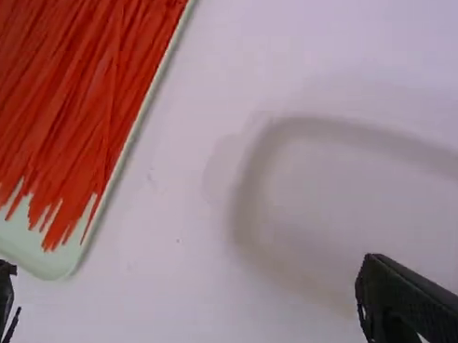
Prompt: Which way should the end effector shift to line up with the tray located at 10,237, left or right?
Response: Easy: left.

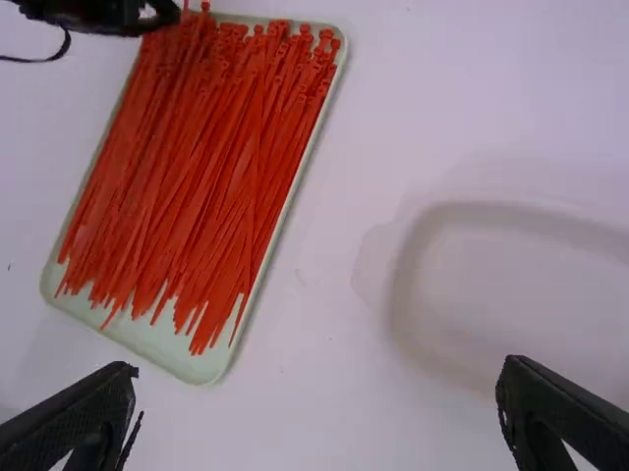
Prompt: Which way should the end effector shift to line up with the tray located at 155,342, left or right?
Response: Easy: left.

